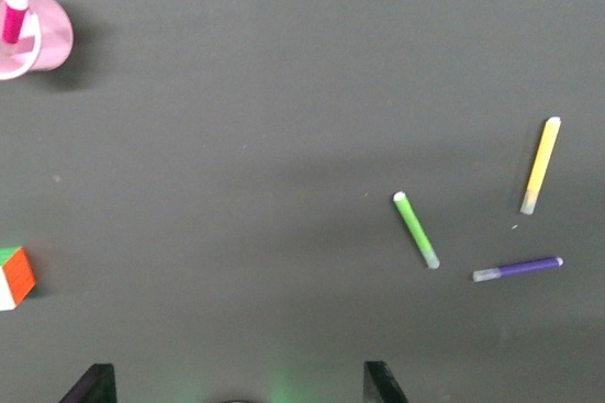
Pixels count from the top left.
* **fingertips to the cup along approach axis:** 276 millimeters
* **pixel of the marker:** (15,18)
